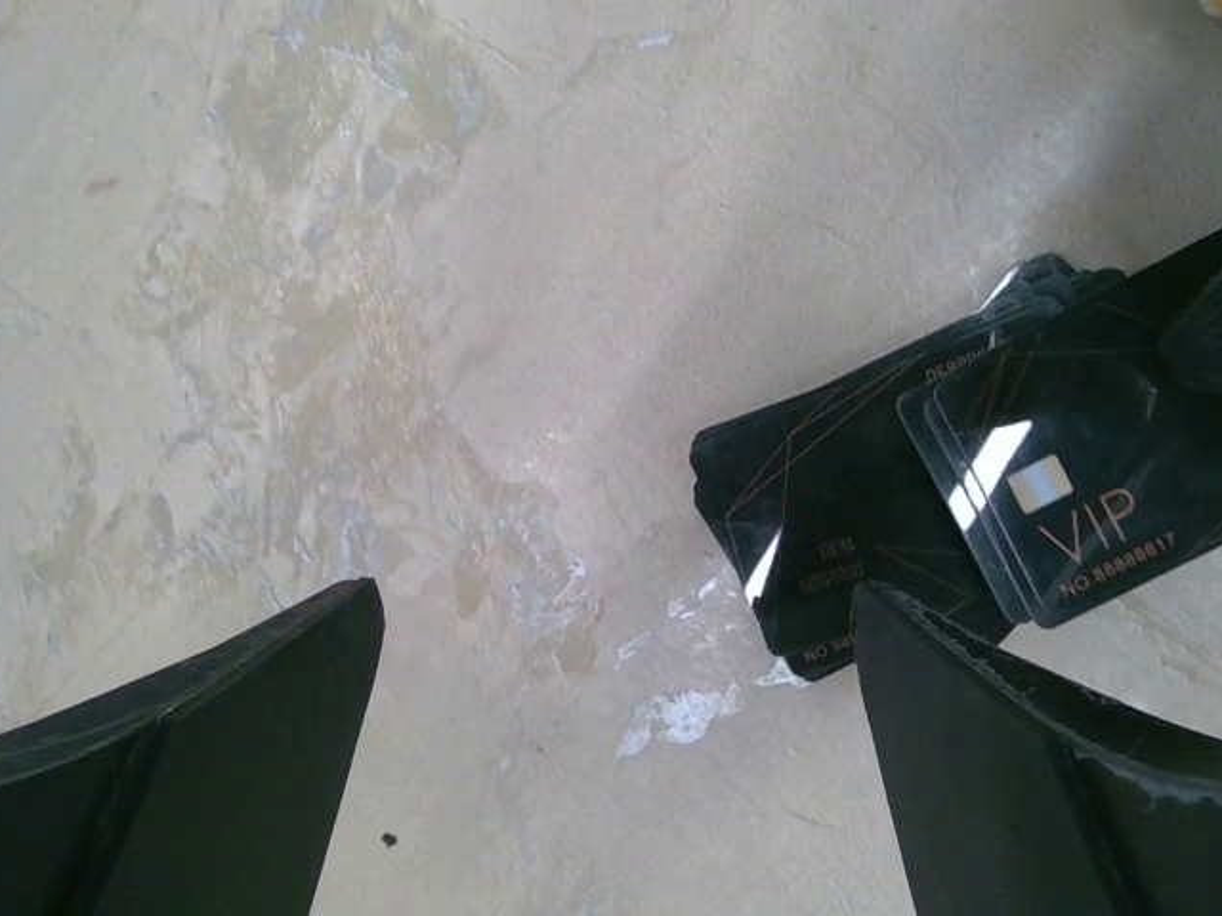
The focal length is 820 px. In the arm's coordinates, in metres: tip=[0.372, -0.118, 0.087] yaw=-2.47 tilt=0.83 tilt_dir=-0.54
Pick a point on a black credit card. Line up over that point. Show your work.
Black credit card: pixel (1117, 468)
Where the gripper would land: (722, 536)
Error right in the picture ≈ 0.089 m
Error up in the picture ≈ 0.024 m
Picture right, in the arm's axes = (cos(yaw), sin(yaw)) = (cos(-2.47), sin(-2.47)) = (-0.783, -0.622)
Picture up, in the arm's axes = (-sin(yaw), cos(yaw)) = (0.622, -0.783)
Move = error right × picture right + error up × picture up = 0.089 × (-0.783, -0.622) + 0.024 × (0.622, -0.783) = (-0.055, -0.074) m
Goal = tip + move = (0.372, -0.118) + (-0.055, -0.074) = (0.317, -0.192) m
Length of the move = √((-0.055)² + (-0.074)²) = 0.092 m
Lined up to begin with (within 0.02 m)? 0.092 ≥ 0.02, so no
